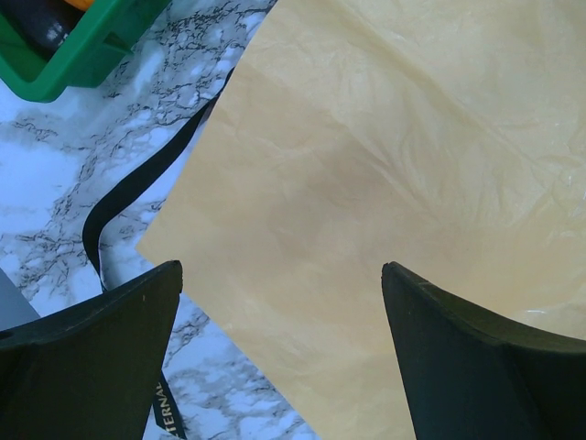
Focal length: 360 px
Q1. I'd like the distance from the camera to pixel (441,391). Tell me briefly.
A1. About 91 mm from the camera.

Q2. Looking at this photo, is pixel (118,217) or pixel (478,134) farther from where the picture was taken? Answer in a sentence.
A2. Pixel (118,217) is more distant.

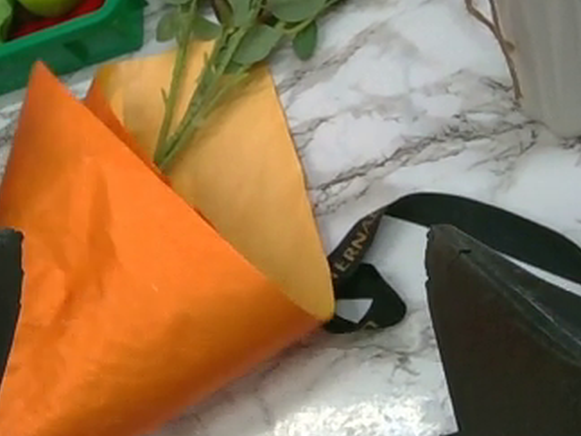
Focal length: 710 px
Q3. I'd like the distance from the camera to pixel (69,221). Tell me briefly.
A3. About 425 mm from the camera.

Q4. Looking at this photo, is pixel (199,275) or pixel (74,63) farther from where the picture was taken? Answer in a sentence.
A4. Pixel (74,63) is more distant.

